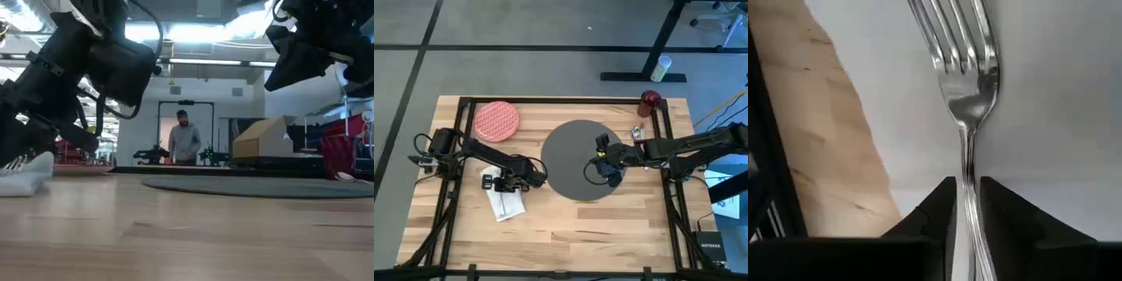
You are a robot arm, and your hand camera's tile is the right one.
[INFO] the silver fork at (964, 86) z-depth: 4.3 inches
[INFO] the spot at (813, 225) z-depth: 9.6 inches
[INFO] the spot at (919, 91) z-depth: 4.9 inches
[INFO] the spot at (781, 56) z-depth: 6.6 inches
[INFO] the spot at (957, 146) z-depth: 4.9 inches
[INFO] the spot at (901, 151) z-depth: 5.7 inches
